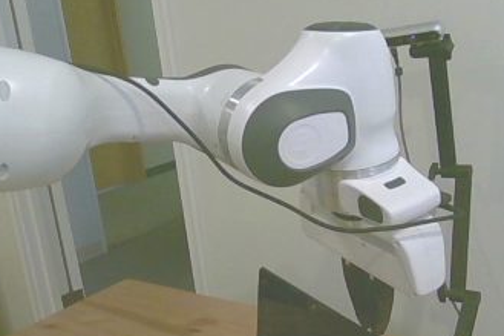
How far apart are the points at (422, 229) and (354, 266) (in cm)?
12.9
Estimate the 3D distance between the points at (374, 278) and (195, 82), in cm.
27.6
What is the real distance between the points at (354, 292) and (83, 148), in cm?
37.2
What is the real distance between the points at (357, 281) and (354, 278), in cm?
0.6
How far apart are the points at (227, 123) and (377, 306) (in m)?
0.272
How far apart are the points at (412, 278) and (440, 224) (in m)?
0.056
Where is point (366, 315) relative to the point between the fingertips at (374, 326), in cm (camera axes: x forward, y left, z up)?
0.5, 0.8, 1.2
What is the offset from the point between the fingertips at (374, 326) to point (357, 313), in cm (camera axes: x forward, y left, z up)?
0.2, 1.9, 1.4
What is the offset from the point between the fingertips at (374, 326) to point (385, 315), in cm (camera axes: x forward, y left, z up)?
-3.2, -0.4, 1.8
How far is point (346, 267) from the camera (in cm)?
68.5
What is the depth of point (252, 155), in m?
0.512
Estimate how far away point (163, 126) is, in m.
0.586
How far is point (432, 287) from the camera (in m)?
0.569
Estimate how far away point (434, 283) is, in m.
0.568
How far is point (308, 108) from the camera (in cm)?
50.3
